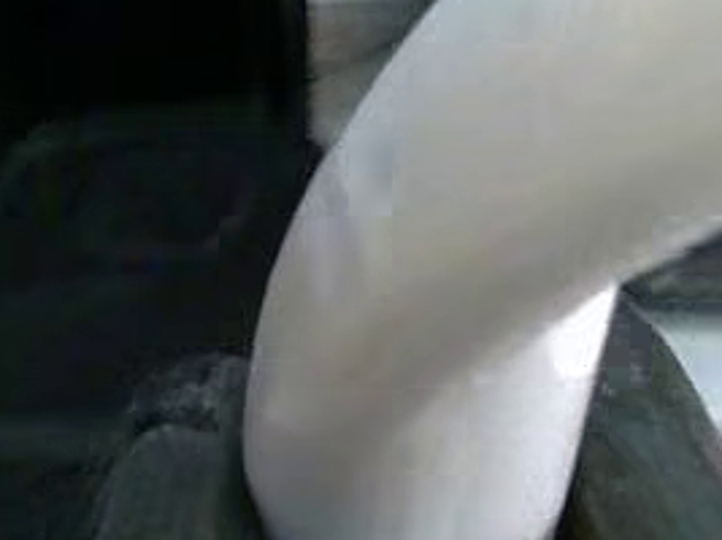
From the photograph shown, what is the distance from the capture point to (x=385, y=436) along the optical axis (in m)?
0.06

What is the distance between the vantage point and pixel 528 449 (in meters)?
0.06

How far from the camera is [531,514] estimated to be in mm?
67

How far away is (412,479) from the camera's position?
2.48 inches

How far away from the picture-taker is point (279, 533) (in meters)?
0.07

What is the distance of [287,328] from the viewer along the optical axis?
66mm

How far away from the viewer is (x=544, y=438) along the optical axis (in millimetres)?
64

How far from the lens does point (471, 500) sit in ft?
0.21

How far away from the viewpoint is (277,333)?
0.220 feet
